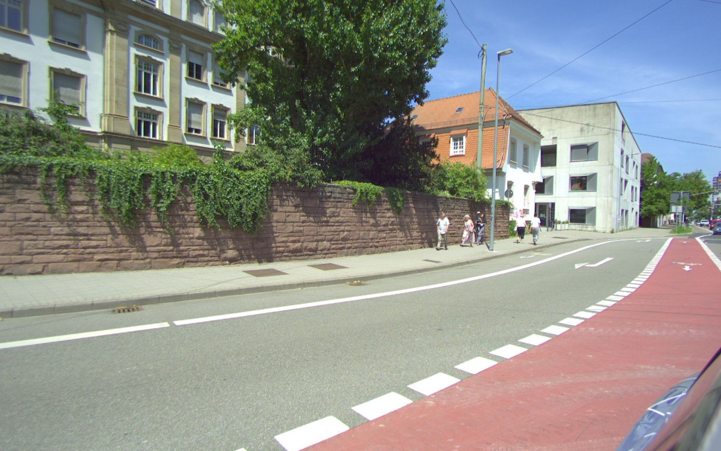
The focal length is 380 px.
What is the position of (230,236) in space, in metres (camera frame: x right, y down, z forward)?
(-3.58, 0.31, 10.47)

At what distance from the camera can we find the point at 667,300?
756cm

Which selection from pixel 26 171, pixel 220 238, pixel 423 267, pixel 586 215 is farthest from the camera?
pixel 586 215

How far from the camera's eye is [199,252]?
1001cm

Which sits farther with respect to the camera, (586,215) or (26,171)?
(586,215)

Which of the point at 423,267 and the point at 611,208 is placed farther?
the point at 611,208

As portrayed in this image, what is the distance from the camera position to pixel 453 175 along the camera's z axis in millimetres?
20970

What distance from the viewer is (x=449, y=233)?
19074 millimetres

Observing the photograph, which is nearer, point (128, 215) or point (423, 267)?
point (128, 215)

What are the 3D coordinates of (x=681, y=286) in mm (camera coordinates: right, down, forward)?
(7583, 1375, 9288)

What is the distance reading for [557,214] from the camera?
45069 millimetres

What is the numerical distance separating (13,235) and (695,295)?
14.4 m

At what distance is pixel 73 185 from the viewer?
27.7 ft

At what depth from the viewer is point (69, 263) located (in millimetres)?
8476

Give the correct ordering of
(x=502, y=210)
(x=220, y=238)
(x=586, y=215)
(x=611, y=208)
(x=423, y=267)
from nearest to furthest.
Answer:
(x=220, y=238) < (x=423, y=267) < (x=502, y=210) < (x=611, y=208) < (x=586, y=215)

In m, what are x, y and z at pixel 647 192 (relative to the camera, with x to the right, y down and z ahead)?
(49.29, -5.52, 67.04)

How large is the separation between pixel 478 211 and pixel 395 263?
9679 mm

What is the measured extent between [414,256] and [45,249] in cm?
1056

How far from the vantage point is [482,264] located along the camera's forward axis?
1311 centimetres

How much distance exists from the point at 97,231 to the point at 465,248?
13916 millimetres

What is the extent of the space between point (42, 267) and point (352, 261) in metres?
7.71

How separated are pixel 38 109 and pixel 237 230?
19.4 feet

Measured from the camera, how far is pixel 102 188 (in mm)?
8651
